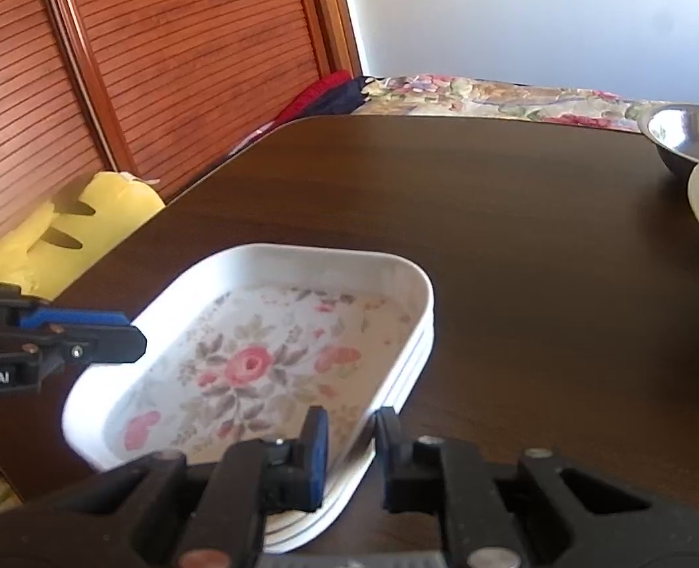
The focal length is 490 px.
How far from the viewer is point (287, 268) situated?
20.2 cm

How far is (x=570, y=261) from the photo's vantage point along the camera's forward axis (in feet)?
0.852

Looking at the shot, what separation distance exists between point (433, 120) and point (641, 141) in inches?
8.14

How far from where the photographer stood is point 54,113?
738 millimetres

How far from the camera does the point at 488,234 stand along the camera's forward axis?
0.975 feet

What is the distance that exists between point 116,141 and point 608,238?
86.5cm

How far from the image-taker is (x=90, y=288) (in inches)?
13.90

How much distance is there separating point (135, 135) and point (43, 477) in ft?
2.688

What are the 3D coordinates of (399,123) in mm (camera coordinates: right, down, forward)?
(51, -165, 482)

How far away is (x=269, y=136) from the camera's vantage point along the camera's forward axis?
0.534 metres

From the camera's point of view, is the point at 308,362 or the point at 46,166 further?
the point at 46,166

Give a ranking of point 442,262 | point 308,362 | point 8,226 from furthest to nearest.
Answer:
point 8,226 > point 442,262 > point 308,362

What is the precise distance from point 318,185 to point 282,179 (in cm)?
4.4

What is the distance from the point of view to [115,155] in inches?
33.06

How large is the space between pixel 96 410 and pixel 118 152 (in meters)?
0.815

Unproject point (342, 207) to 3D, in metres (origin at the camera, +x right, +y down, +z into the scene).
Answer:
(-0.005, -0.057, 0.362)

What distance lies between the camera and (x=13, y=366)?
0.512ft

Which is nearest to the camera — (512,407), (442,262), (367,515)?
(367,515)

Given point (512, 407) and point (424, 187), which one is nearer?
point (512, 407)

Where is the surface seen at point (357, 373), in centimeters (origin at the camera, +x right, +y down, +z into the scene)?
(0.3, 3.0, 16.2)

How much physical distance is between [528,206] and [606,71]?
6.038ft

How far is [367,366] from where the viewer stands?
163 mm

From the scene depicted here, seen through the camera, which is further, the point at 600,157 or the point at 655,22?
the point at 655,22
